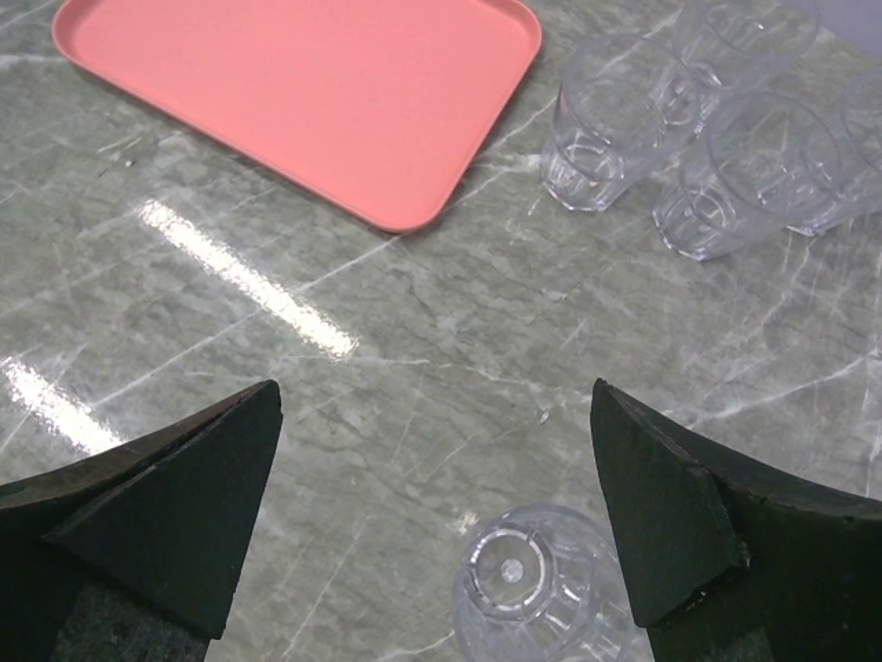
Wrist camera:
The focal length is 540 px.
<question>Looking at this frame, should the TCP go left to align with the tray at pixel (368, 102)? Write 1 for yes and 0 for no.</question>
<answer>1</answer>
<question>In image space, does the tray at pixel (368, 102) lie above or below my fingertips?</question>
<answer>Above.</answer>
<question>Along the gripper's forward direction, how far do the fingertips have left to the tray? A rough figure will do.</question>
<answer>30 cm.</answer>
